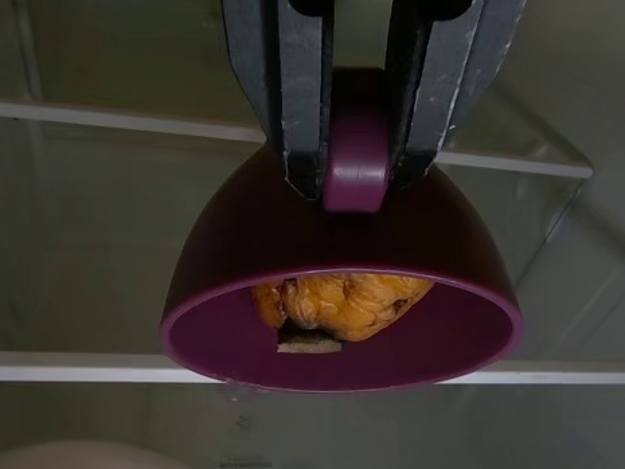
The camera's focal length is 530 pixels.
**How far is the spot at pixel [387, 351] away from the purple bowl at [338, 243]? Answer in cm. No need to be exact. Return JSON.**
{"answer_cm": 10}

**Please tell me the depth of the purple bowl at [338, 243] as seen from the camera. Answer in cm. No need to be exact. Return JSON.**
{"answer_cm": 11}

**How far does the camera sit from the spot at pixel [297, 458]? Answer in cm. No need to be exact. Return JSON.**
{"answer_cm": 49}

